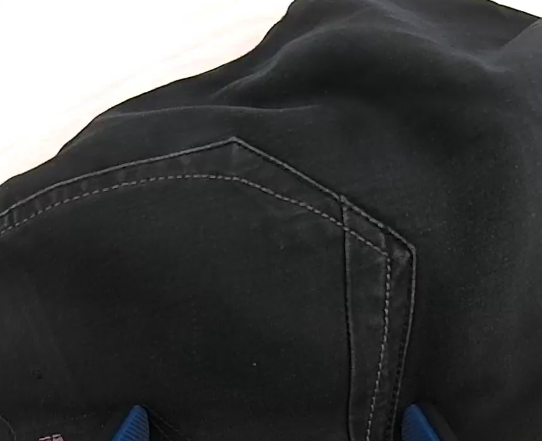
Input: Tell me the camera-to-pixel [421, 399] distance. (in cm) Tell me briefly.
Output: 10.2 centimeters or so.
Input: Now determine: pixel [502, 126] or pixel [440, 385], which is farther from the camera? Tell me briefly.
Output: pixel [502, 126]
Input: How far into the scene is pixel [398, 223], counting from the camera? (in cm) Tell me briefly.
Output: Approximately 11.4 centimeters.
